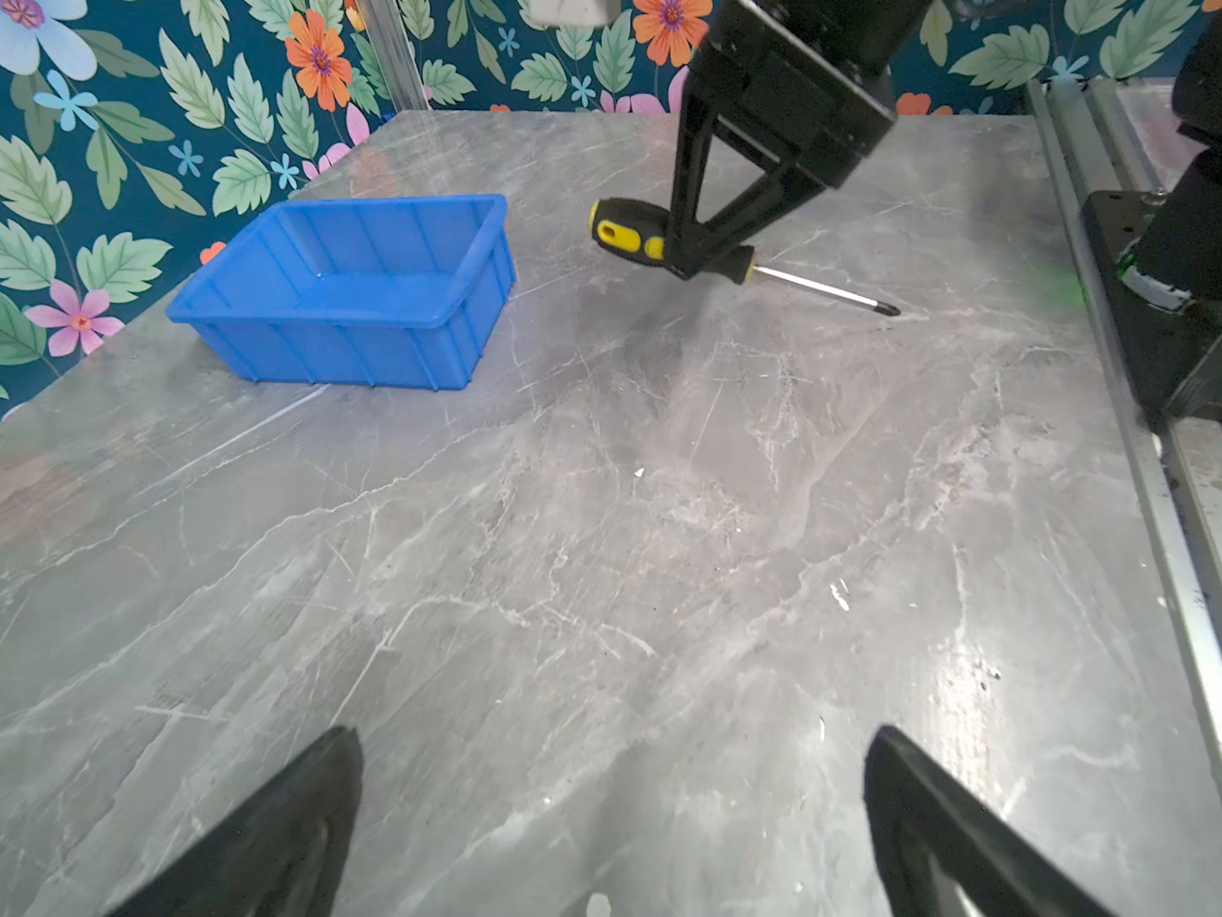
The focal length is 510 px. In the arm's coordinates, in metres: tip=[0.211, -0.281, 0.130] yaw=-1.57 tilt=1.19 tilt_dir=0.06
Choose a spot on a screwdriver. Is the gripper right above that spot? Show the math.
Screwdriver: pixel (626, 224)
Going straight down, the gripper lands at: (666, 846)
Error right in the picture ≈ 0.003 m
Error up in the picture ≈ 0.207 m
Picture right, in the arm's axes = (cos(yaw), sin(yaw)) = (cos(-1.57), sin(-1.57)) = (0.001, -1.000)
Picture up, in the arm's axes = (-sin(yaw), cos(yaw)) = (1.000, 0.001)
Move = error right × picture right + error up × picture up = 0.003 × (0.001, -1.000) + 0.207 × (1.000, 0.001) = (0.207, -0.003) m
New position = tip + move = (0.211, -0.281) + (0.207, -0.003) = (0.418, -0.284) m
Distance to move = √(0.207² + (-0.003)²) = 0.207 m
Lined up (within 0.02 m)? 0.207 ≥ 0.02, so no
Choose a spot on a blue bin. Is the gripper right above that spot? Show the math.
Blue bin: pixel (351, 291)
Going straight down, the gripper lands at: (666, 846)
Error right in the picture ≈ -0.235 m
Error up in the picture ≈ 0.354 m
Picture right, in the arm's axes = (cos(yaw), sin(yaw)) = (cos(-1.57), sin(-1.57)) = (0.001, -1.000)
Picture up, in the arm's axes = (-sin(yaw), cos(yaw)) = (1.000, 0.001)
Move = error right × picture right + error up × picture up = -0.235 × (0.001, -1.000) + 0.354 × (1.000, 0.001) = (0.354, 0.235) m
New position = tip + move = (0.211, -0.281) + (0.354, 0.235) = (0.565, -0.046) m
Distance to move = √(0.354² + 0.235²) = 0.425 m
Lined up (within 0.02 m)? 0.425 ≥ 0.02, so no
